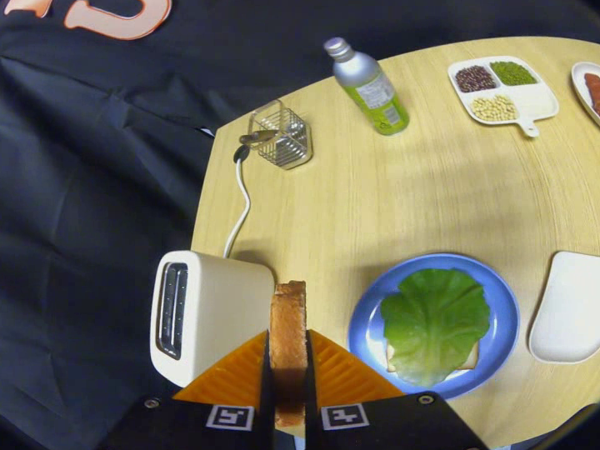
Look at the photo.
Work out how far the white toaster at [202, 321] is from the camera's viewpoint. 0.300 metres
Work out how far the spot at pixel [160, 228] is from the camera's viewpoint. 0.882 metres
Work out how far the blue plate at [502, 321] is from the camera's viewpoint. 0.217 metres
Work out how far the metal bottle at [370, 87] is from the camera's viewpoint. 0.289 metres
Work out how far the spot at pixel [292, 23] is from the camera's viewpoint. 0.459 metres
